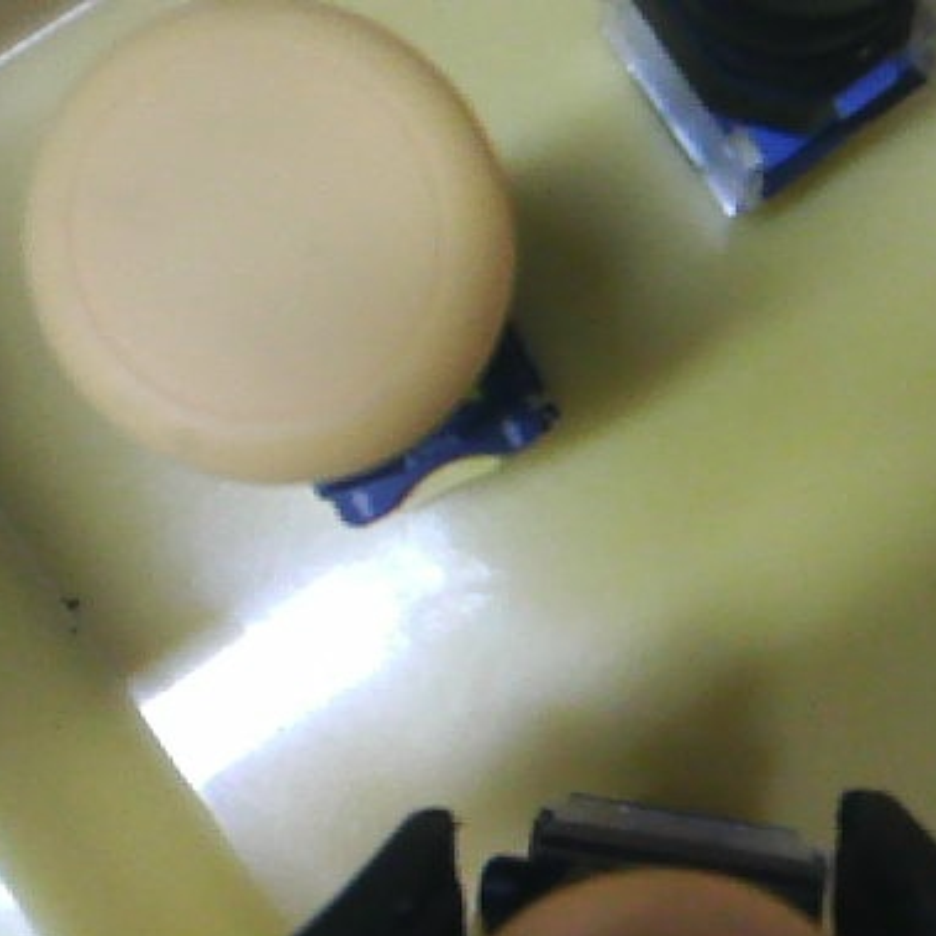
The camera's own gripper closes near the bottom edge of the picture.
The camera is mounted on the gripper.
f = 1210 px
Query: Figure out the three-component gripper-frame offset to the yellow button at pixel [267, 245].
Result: 33 millimeters to the left, 60 millimeters up, 2 millimeters forward
